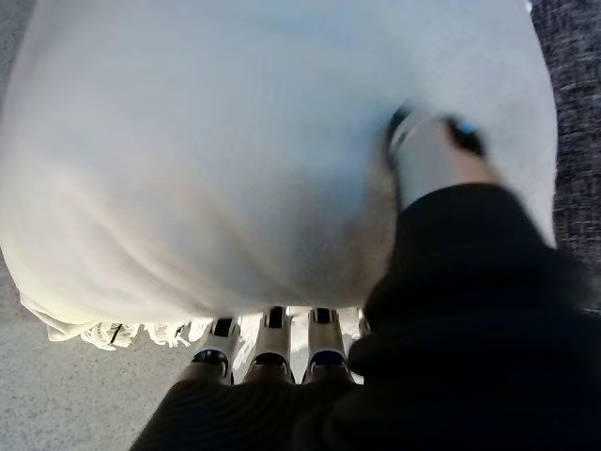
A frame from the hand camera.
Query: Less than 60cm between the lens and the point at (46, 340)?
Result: Yep.
